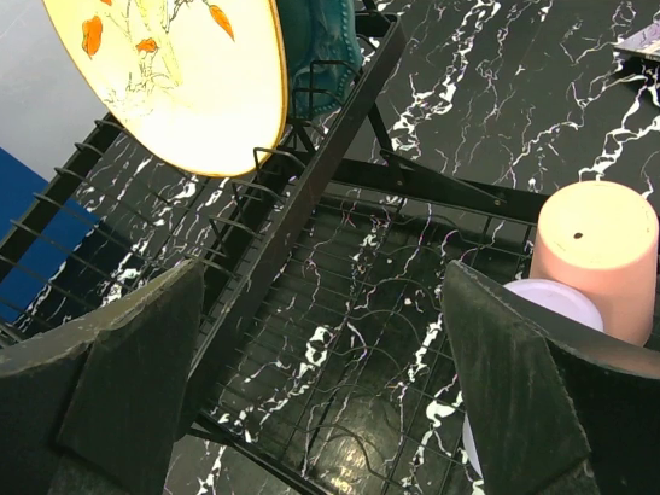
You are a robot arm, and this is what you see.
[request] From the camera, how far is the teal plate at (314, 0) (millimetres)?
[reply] 254
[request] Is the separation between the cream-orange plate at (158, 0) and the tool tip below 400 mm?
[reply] yes
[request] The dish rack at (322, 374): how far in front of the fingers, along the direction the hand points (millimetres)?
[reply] 86
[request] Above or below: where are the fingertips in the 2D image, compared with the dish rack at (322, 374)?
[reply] above
